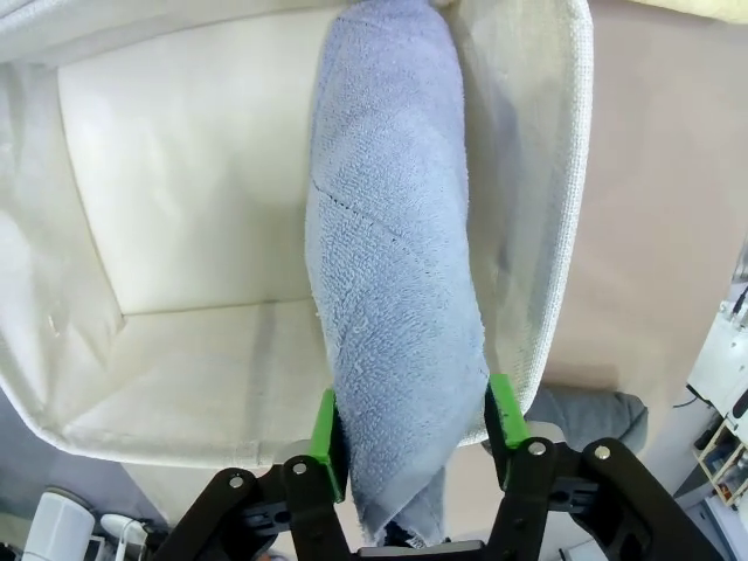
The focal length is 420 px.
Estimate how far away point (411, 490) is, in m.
0.110
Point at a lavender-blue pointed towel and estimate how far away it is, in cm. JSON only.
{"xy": [396, 282], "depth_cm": 12.4}
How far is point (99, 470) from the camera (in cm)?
179.4
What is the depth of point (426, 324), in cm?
12.2
